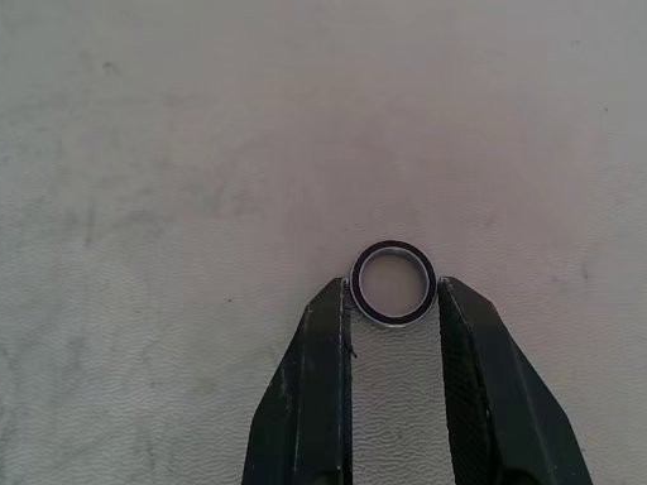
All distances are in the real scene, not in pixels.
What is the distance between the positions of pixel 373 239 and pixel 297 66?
0.052 m

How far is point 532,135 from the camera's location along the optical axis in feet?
0.414

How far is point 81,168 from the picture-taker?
119 millimetres

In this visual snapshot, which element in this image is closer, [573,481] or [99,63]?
[573,481]

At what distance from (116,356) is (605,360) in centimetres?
10.4

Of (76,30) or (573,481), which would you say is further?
(76,30)

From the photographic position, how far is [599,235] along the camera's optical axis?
0.384 feet

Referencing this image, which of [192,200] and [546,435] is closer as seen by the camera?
[546,435]

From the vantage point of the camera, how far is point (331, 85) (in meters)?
0.129

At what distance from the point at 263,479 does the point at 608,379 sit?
0.080m

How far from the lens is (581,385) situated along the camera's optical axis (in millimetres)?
104

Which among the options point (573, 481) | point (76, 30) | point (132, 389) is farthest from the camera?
point (76, 30)

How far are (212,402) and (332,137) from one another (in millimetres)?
67

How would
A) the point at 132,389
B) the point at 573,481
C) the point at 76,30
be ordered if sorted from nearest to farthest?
the point at 573,481, the point at 132,389, the point at 76,30

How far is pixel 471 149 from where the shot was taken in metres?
0.123

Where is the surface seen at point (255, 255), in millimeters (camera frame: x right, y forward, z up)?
(-15, 112, -3)

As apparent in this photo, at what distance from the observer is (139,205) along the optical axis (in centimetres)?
11.6

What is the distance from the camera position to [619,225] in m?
0.118

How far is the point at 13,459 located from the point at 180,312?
1.56 inches

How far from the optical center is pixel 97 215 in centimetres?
11.5

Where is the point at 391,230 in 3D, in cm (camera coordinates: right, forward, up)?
(1.6, 11.5, 0.3)

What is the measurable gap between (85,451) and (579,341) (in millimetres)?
104

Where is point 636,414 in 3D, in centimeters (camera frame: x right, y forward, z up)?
(6.5, 10.2, -3.6)
